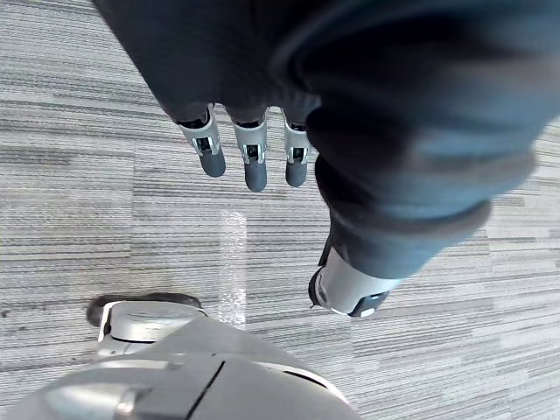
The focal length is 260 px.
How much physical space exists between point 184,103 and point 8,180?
24.10 inches

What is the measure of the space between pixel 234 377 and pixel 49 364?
582 mm

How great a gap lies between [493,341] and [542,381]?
0.257m

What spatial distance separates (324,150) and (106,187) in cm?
58.1

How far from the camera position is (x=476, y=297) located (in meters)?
0.765

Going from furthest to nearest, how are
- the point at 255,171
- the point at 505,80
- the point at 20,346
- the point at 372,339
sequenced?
the point at 372,339, the point at 20,346, the point at 255,171, the point at 505,80

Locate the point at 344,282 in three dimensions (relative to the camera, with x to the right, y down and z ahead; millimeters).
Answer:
(26, 29, 123)

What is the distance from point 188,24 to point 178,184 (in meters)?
0.537

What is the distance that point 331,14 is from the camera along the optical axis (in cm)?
4.9

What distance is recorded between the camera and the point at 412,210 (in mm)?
66

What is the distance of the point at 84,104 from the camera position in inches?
20.32

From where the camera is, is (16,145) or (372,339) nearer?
(16,145)

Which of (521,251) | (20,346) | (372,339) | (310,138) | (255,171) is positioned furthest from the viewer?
(521,251)

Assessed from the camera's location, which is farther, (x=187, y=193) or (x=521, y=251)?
(x=521, y=251)

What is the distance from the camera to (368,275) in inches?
3.85

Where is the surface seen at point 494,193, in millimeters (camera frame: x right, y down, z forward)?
(51, -7, 65)

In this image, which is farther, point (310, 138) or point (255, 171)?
point (255, 171)

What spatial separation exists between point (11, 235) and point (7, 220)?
0.094 feet

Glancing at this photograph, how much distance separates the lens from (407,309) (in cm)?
69.8

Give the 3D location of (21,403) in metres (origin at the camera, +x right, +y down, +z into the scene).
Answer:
(-0.124, 0.085, 0.118)

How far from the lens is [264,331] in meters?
0.579

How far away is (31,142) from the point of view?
48.9cm

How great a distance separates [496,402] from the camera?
0.756 m
